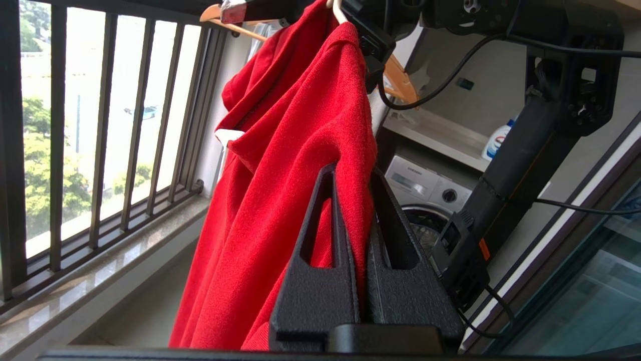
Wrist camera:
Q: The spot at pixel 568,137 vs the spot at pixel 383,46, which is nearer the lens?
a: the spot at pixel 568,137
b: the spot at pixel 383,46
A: b
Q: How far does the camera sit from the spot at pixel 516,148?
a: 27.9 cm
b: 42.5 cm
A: b
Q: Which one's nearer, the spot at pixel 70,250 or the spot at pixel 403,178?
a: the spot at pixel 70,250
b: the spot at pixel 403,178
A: a
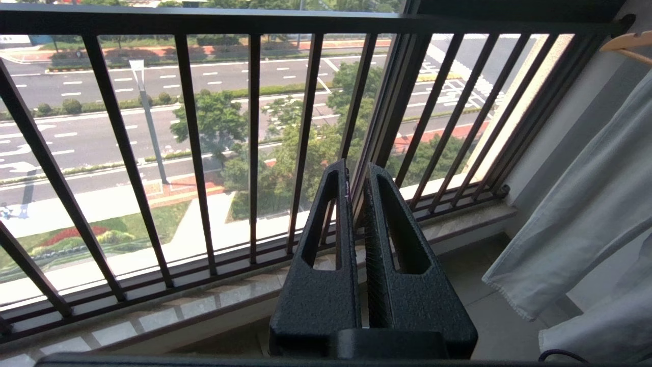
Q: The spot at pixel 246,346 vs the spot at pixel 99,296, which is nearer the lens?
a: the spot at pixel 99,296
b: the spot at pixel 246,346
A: a
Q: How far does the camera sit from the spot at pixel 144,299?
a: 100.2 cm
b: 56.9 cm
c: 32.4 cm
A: a
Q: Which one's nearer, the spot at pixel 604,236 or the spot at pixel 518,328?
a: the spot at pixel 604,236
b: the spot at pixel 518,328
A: a
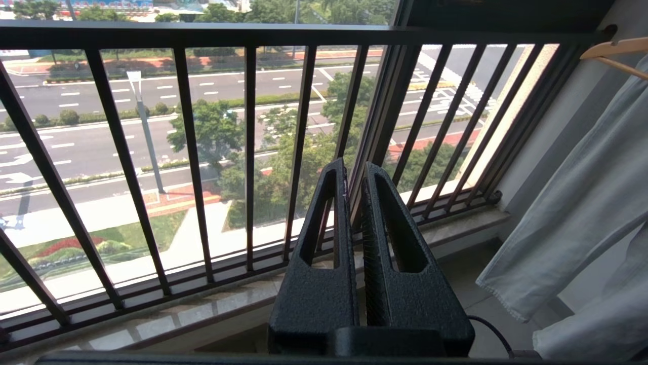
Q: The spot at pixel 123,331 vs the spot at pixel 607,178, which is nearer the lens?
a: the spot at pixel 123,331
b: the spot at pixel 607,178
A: b
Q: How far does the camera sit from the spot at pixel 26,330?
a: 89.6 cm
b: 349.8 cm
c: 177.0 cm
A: a
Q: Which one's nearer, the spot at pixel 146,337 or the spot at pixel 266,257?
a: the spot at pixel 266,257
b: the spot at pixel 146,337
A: b
